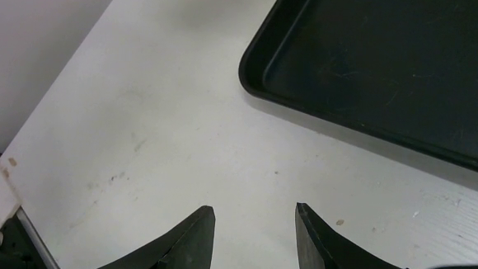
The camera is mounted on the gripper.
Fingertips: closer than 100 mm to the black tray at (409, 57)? No
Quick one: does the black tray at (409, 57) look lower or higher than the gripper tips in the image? Higher
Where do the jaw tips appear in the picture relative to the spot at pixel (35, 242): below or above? Above
